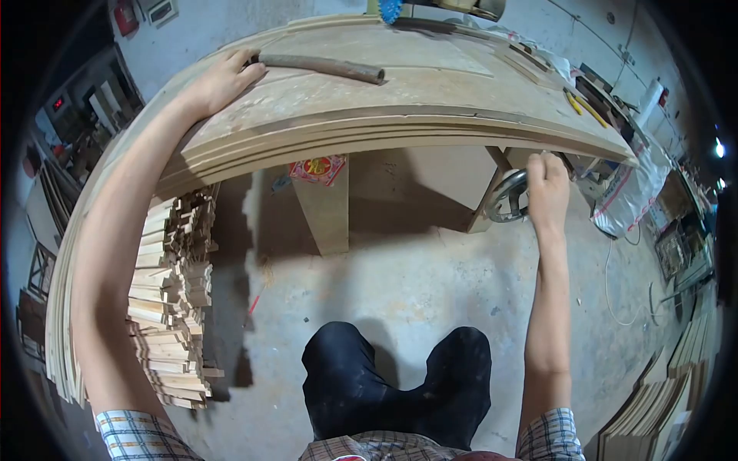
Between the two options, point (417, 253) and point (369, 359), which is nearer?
point (369, 359)

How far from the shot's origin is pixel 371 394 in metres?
0.45

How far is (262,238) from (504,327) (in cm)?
123.0

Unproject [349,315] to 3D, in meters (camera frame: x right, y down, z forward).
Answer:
(-0.087, 0.277, 0.939)

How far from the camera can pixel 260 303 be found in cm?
94.1

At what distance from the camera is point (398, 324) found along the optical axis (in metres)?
0.93

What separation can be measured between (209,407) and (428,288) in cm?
115.8

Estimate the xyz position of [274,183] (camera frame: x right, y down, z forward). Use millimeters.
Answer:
(-545, -360, 1233)

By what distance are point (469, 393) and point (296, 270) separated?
83.0 centimetres

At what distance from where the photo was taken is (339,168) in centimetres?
59.0

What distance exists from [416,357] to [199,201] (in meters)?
1.04

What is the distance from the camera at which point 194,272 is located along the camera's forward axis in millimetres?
648

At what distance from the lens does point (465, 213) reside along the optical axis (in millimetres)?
1133

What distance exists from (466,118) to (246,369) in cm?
109.2

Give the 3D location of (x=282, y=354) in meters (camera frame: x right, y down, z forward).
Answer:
(-0.361, 0.440, 0.855)

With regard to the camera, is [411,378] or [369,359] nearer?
[369,359]

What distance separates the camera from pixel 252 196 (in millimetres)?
1199

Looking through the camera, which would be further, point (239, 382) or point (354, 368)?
point (239, 382)

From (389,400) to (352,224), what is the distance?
889 millimetres

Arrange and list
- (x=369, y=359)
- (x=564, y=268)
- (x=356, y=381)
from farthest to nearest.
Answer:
1. (x=369, y=359)
2. (x=356, y=381)
3. (x=564, y=268)

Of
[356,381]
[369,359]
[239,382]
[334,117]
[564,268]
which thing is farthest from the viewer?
[239,382]

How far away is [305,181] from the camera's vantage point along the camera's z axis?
24.21 inches

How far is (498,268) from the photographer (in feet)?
3.44
